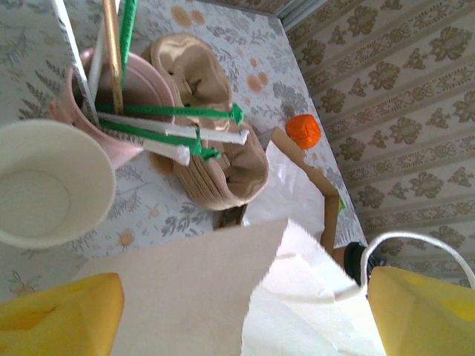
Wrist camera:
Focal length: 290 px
Input: What about the cup located at x=58, y=177, within 20 cm of the jaw tips? Yes or no?
Output: no
